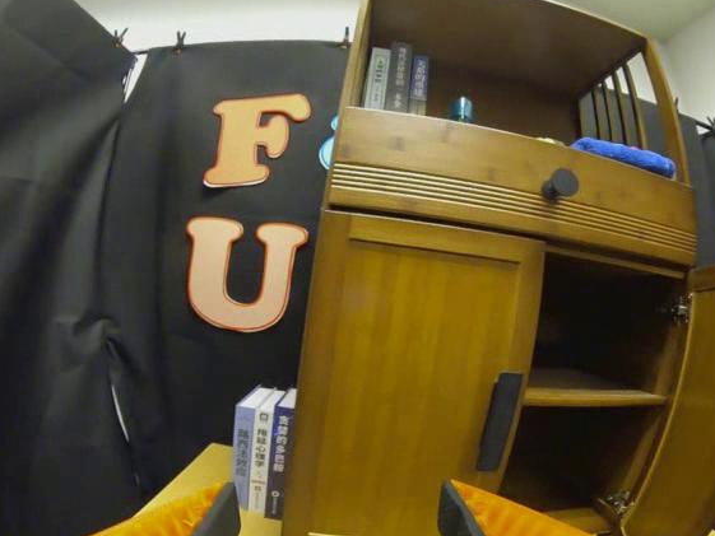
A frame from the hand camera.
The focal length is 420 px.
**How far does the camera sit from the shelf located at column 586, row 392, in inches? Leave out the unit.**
19.2

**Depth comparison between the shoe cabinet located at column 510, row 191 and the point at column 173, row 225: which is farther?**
point at column 173, row 225

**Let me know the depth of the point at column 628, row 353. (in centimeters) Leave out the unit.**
58.5

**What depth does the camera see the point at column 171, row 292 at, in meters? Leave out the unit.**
1.011

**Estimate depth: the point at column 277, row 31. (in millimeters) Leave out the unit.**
1091

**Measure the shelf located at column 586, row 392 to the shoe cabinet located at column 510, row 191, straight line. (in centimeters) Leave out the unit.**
33.4

